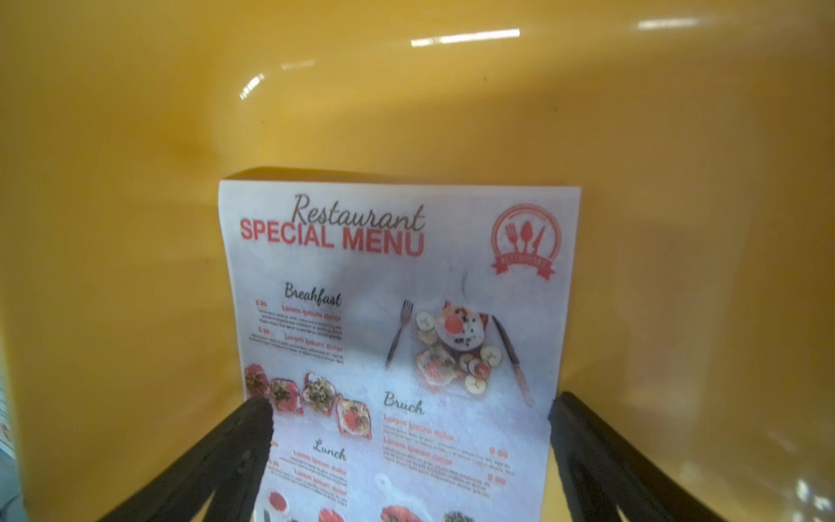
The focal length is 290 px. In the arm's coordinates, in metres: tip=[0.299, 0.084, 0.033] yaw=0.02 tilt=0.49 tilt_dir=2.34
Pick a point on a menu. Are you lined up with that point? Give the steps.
Menu: at (401, 289)
Going straight down, the gripper lands at: (427, 391)
Error right in the picture ≈ -0.009 m
Error up in the picture ≈ 0.037 m
Picture right, in the arm's axes = (cos(yaw), sin(yaw)) = (cos(0.02), sin(0.02)) = (1.000, 0.020)
Picture up, in the arm's axes = (-sin(yaw), cos(yaw)) = (-0.020, 1.000)
Move = error right · picture right + error up · picture up = -0.009 · (1.000, 0.020) + 0.037 · (-0.020, 1.000) = (-0.010, 0.037) m
Goal = tip + move = (0.299, 0.084) + (-0.010, 0.037) = (0.289, 0.121) m
Distance to move = √((-0.010)² + 0.037²) = 0.038 m
Lined up (within 0.02 m)? 0.038 ≥ 0.02, so no
